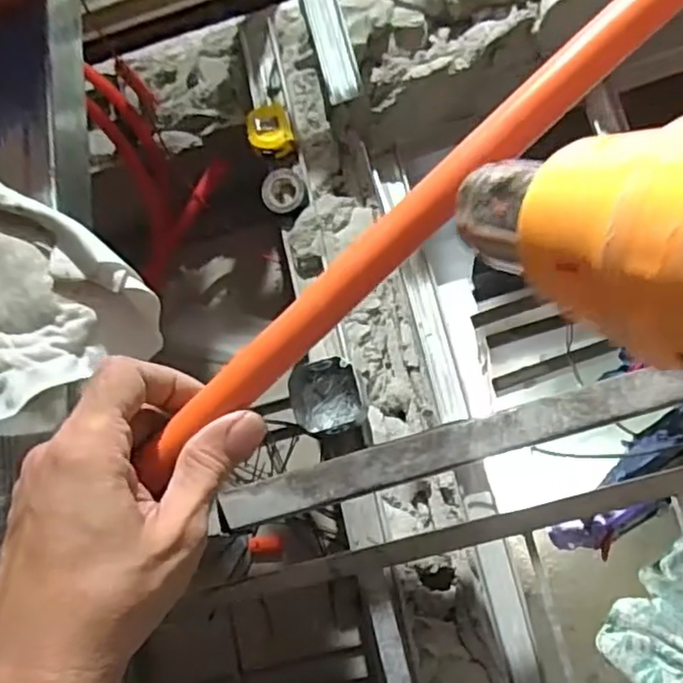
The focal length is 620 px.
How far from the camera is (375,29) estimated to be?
3.398 ft

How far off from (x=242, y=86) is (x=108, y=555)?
972mm

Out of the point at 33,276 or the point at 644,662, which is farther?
the point at 644,662

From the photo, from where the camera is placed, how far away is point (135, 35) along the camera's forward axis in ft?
4.127

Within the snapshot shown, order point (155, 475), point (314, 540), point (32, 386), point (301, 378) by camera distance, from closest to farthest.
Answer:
point (155, 475)
point (32, 386)
point (301, 378)
point (314, 540)

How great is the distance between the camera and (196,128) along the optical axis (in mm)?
1080

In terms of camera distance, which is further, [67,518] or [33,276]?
[33,276]

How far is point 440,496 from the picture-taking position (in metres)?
0.827

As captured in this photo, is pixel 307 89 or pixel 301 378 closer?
pixel 301 378

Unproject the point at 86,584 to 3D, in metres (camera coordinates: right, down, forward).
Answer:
(-0.091, 0.089, 0.229)

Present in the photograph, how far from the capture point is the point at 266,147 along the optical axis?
0.952 meters

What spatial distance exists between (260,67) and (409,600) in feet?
2.721

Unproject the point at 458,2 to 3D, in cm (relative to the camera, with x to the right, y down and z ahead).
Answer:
(19.0, -50.7, 103.1)

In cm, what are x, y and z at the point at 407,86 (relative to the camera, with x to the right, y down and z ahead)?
(11.3, -38.8, 104.5)

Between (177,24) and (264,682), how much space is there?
115.6cm

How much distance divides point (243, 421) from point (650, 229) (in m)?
0.193

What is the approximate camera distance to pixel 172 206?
1.139 meters

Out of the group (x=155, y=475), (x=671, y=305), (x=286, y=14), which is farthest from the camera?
(x=286, y=14)

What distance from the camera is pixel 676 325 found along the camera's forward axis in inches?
5.90

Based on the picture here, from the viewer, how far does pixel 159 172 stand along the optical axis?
1140mm

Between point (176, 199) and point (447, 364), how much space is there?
521 mm

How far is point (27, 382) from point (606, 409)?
311 millimetres

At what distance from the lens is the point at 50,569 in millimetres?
230
